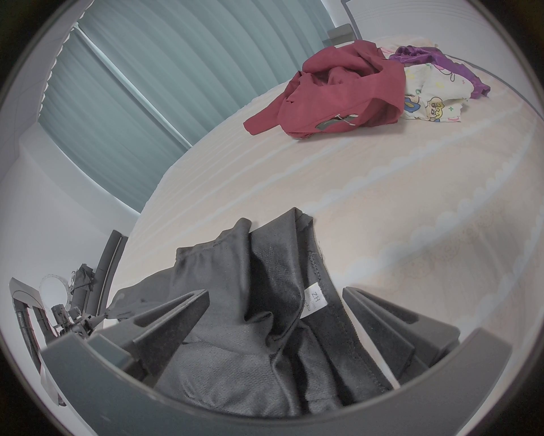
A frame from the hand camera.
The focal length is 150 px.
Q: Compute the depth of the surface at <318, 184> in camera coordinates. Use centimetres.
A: The surface at <318, 184> is at a depth of 16.6 cm.
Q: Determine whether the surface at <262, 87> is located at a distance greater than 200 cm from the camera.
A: No.
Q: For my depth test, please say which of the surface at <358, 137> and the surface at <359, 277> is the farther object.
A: When the surface at <358, 137> and the surface at <359, 277> are compared by camera distance, the farther is the surface at <358, 137>.
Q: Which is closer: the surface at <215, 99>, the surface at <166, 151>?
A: Looking at the surface at <215, 99> and the surface at <166, 151>, what sits nearer the lens is the surface at <215, 99>.
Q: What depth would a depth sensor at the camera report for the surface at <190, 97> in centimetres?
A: The surface at <190, 97> lies at roughly 100.6 cm from the camera.
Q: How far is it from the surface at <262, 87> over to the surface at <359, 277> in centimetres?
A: Straight-line distance, the surface at <262, 87> to the surface at <359, 277>: 148.6 cm.
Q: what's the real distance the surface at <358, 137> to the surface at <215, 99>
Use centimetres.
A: A string stretched from the surface at <358, 137> to the surface at <215, 99> would measure 144.7 cm.
